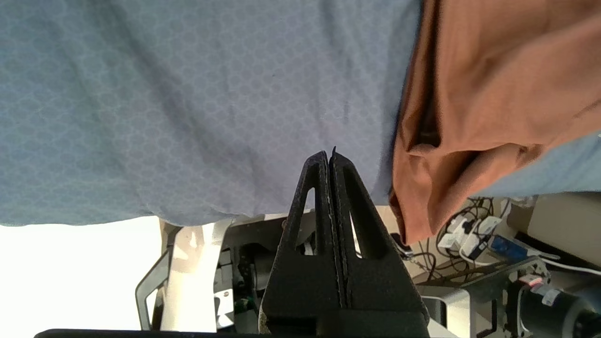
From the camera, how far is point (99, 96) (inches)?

Its depth is about 5.4 inches.

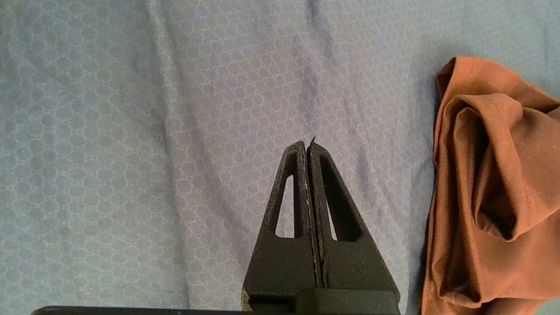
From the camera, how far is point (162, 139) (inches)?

Its depth is about 6.4 inches.

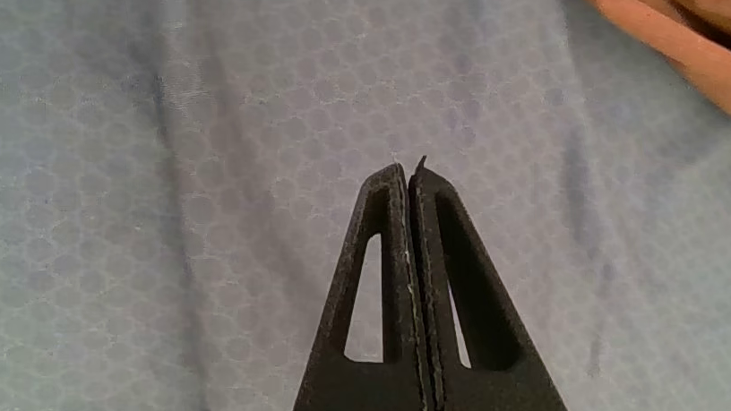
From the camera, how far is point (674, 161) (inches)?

Its depth is about 9.2 inches.

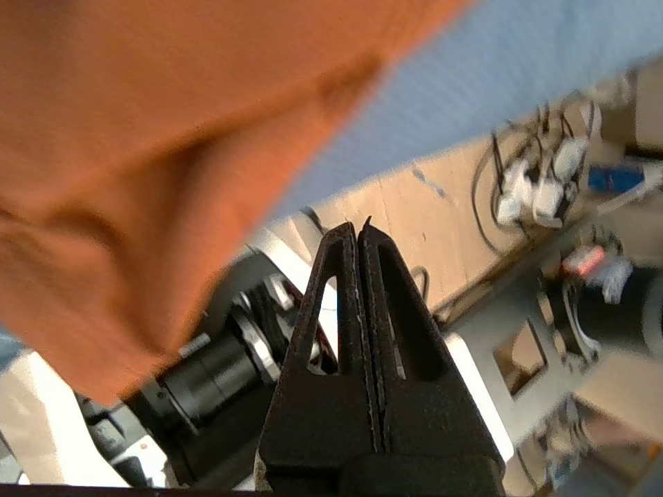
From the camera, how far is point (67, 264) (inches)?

Its depth is about 6.1 inches.

